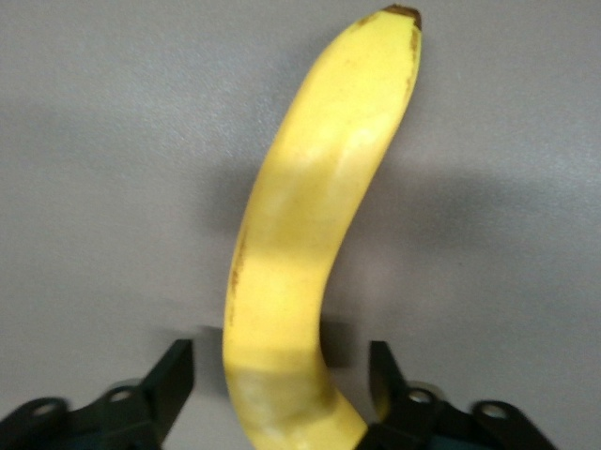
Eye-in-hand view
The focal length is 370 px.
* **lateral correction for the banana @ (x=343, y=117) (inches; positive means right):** 1
